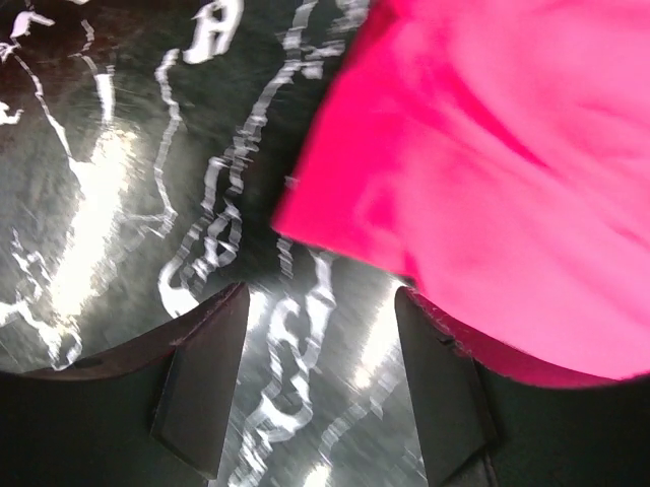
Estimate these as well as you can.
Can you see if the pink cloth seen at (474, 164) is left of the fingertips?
no
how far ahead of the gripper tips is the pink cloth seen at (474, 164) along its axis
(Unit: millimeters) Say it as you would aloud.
seventy-two millimetres
